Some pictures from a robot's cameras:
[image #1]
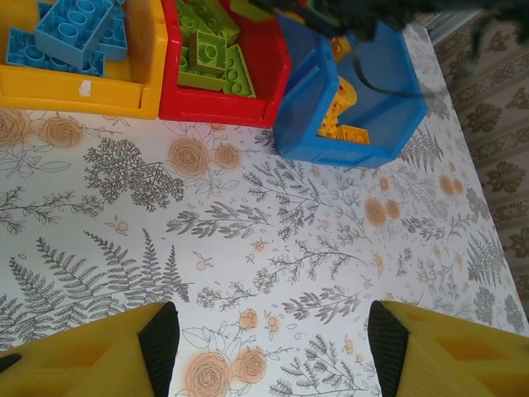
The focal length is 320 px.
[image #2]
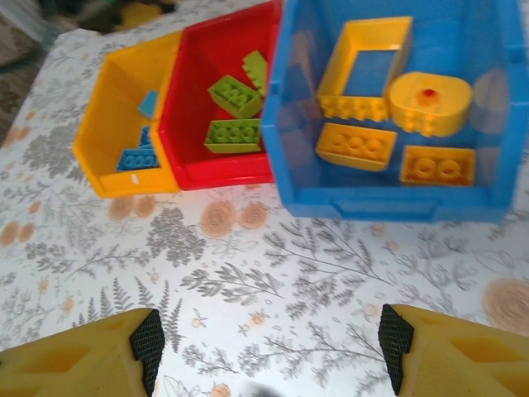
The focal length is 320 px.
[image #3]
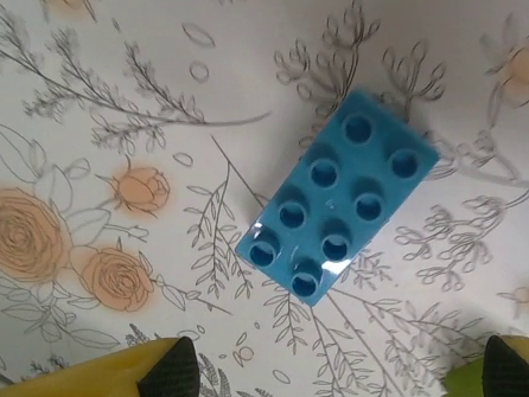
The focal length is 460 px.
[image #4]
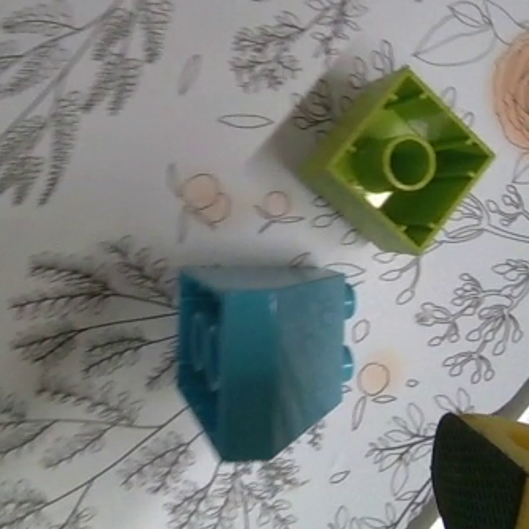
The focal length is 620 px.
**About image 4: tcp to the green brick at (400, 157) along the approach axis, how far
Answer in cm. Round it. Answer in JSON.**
{"value_cm": 7}

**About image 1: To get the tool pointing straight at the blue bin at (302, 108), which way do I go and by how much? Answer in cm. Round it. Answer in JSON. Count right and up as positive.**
{"right_cm": 3, "up_cm": 1}

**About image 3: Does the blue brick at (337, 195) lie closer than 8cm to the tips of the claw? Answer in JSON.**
{"value": true}

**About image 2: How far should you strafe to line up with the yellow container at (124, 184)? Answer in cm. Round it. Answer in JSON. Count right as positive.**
{"right_cm": -16}

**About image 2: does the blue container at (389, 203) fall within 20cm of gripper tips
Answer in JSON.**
{"value": true}

